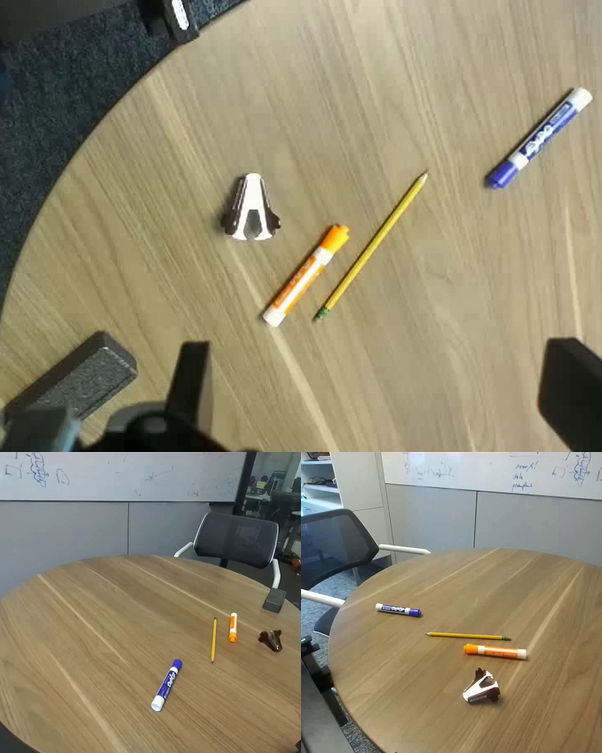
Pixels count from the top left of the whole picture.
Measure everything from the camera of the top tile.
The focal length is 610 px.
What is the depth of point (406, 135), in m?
0.559
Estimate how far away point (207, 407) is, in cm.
14.0
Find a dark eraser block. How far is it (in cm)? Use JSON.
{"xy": [79, 378], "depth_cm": 56.1}
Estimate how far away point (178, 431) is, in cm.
11.2
